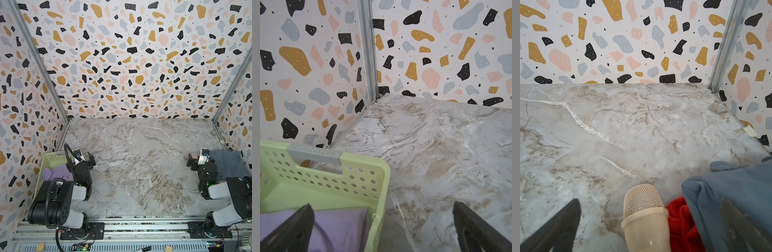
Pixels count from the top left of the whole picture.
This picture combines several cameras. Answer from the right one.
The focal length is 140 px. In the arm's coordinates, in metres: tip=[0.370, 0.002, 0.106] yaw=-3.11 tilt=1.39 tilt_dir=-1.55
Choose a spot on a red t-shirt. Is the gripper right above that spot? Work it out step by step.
Red t-shirt: pixel (681, 218)
Going straight down, the gripper lands at: (646, 234)
Error right in the picture ≈ 0.037 m
Error up in the picture ≈ 0.017 m
Picture right, in the arm's axes = (cos(yaw), sin(yaw)) = (cos(-3.11), sin(-3.11)) = (-1.000, -0.032)
Picture up, in the arm's axes = (-sin(yaw), cos(yaw)) = (0.032, -1.000)
Move = error right × picture right + error up × picture up = 0.037 × (-1.000, -0.032) + 0.017 × (0.032, -1.000) = (-0.036, -0.018) m
New position = tip + move = (0.370, 0.002) + (-0.036, -0.018) = (0.334, -0.016) m
Length of the move = √((-0.036)² + (-0.018)²) = 0.040 m
Lined up (within 0.02 m)? 0.040 ≥ 0.02, so no
